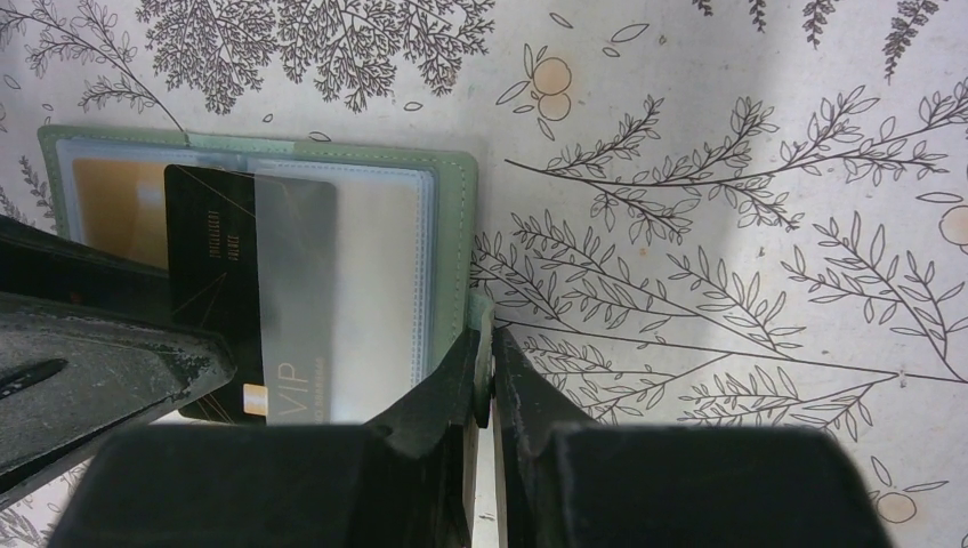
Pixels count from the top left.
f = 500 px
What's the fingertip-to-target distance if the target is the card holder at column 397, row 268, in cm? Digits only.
3.4
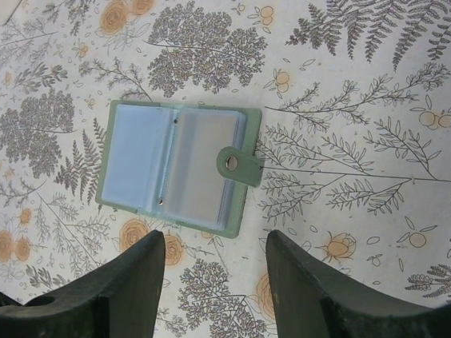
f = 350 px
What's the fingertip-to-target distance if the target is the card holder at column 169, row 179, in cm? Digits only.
15.7
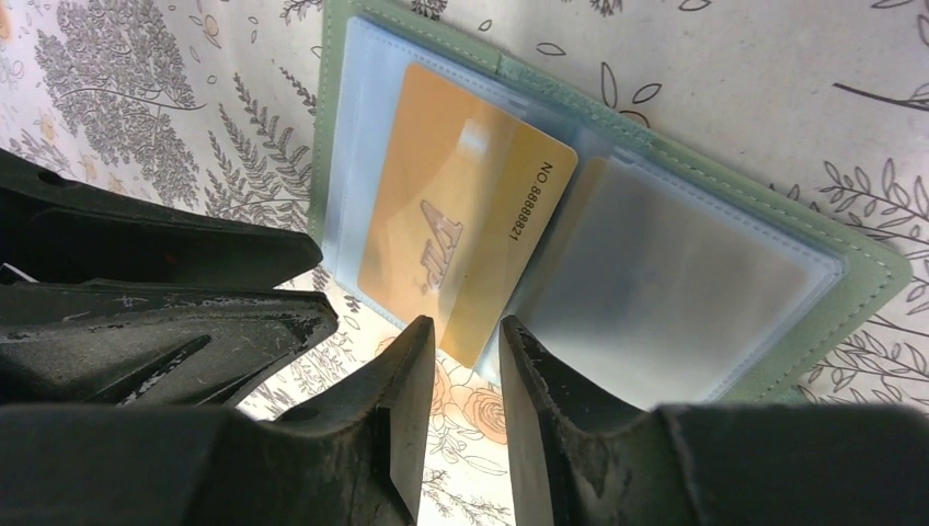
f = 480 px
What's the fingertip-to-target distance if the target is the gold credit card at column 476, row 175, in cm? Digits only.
4.7
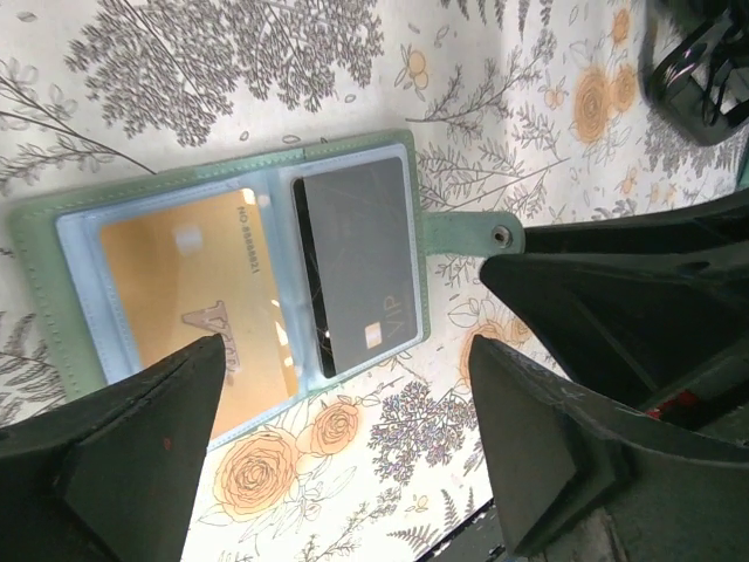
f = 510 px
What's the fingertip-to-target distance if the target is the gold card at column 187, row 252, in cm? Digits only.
6.4
